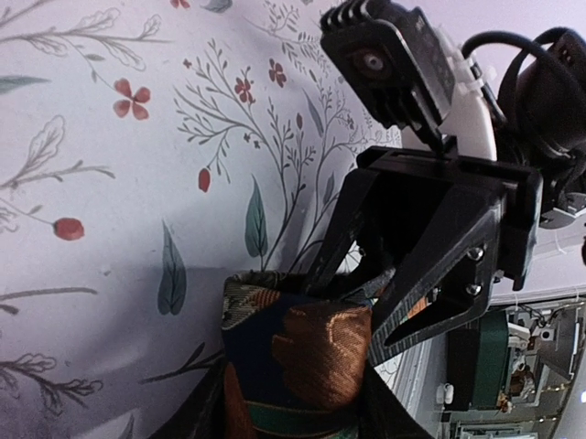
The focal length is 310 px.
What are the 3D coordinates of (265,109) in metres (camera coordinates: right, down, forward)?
(-0.011, -0.049, 0.140)

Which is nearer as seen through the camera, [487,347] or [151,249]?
[151,249]

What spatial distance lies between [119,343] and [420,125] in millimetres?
121

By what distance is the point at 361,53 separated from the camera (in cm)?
9.6

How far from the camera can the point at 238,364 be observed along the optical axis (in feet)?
0.259

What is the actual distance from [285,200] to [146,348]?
9.0 centimetres

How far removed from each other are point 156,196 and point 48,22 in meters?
0.061

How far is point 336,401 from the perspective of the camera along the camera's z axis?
7.0 centimetres

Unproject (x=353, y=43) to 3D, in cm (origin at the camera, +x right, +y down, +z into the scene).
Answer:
(2.1, -5.8, 9.3)

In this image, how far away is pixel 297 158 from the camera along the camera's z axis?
0.520ft

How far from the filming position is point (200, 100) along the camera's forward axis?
10.5cm

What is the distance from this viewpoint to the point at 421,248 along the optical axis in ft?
0.341

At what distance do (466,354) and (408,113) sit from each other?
0.838 m

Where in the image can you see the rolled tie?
[306, 356]

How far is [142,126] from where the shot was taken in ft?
0.272

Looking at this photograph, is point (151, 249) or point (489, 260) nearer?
point (151, 249)

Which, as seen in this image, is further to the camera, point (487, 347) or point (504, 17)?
point (487, 347)

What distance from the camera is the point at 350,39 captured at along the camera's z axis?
93 mm
